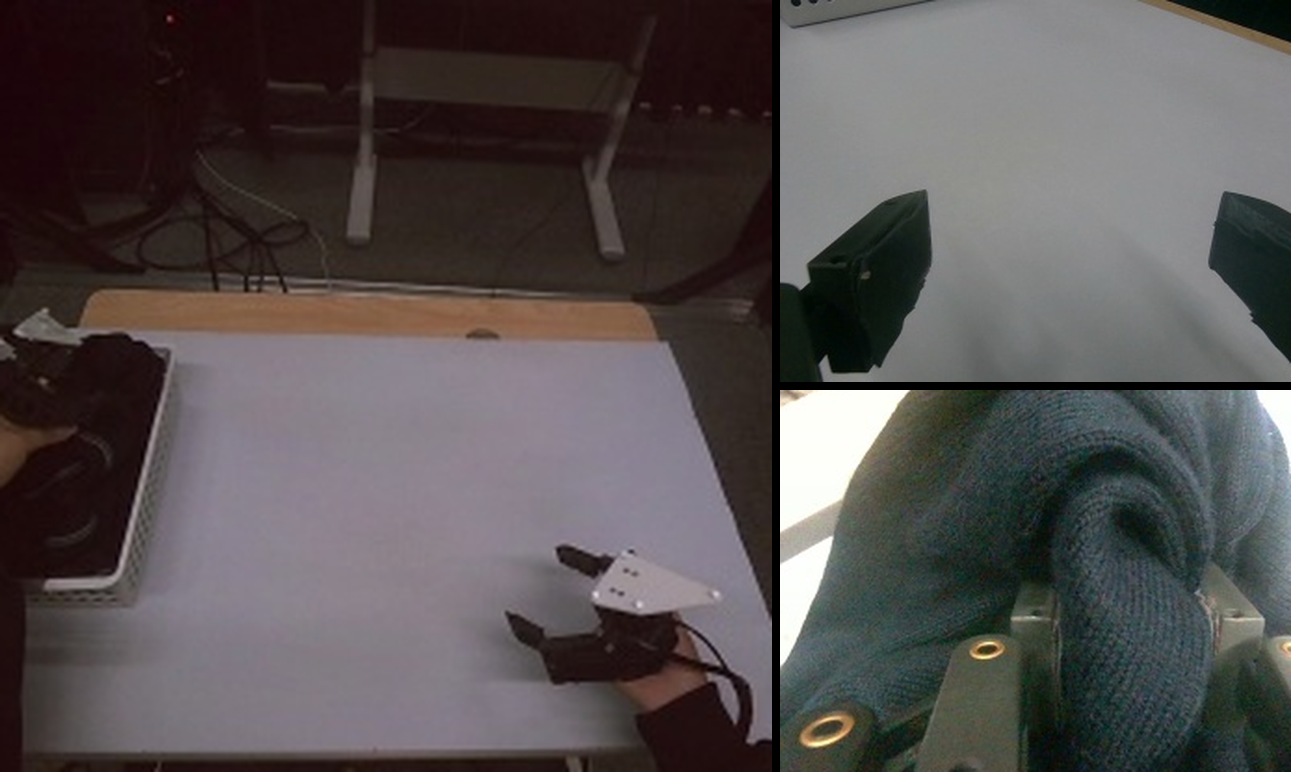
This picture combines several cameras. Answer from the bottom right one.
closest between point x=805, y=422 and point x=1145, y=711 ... point x=1145, y=711
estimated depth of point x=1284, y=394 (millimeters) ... 232
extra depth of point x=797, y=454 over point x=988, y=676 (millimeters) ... 217
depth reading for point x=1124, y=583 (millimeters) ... 73
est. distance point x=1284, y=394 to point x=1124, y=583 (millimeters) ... 241
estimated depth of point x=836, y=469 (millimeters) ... 278
